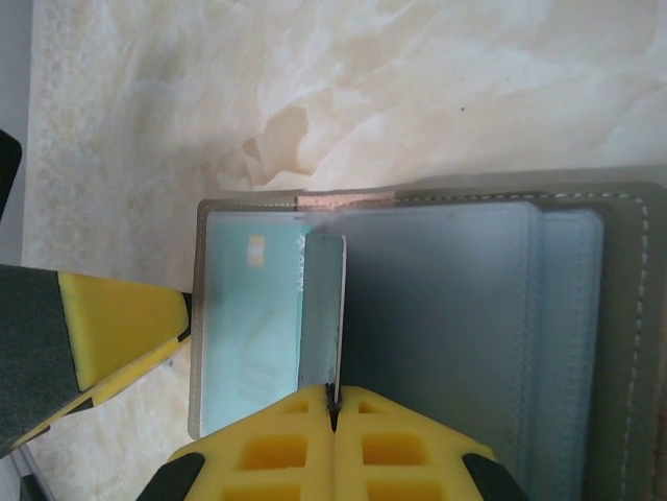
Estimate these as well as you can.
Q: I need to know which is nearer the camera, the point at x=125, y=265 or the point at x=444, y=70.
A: That would be the point at x=444, y=70.
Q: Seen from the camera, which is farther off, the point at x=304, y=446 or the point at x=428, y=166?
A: The point at x=428, y=166 sits farther back.
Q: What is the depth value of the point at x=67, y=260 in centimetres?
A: Somewhere near 36.2 cm.
